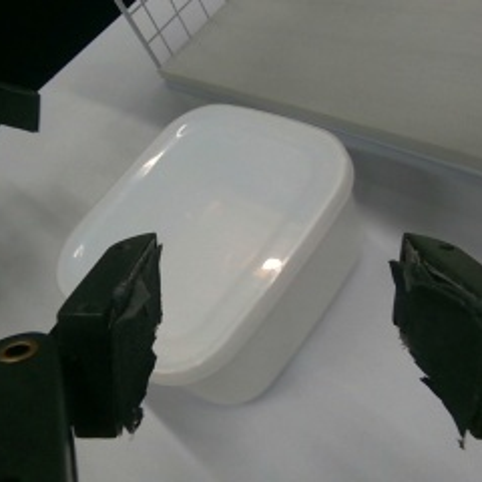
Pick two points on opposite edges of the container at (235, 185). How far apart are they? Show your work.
Real span ~ 12.0 cm
Edge pixels: (137, 162), (313, 324)
Apparent span = sqrt((313 - 137)**2 + (324 - 162)**2) = 239 px
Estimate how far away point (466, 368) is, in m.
0.076
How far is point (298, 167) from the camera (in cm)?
18.4
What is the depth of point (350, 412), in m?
0.185
